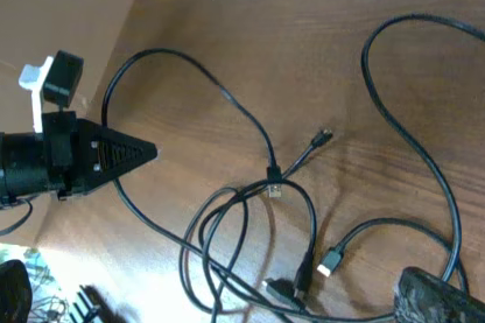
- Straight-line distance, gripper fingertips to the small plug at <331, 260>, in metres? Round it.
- About 0.30m.
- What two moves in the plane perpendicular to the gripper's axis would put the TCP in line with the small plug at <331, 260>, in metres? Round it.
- Right 0.11m, down 0.18m.
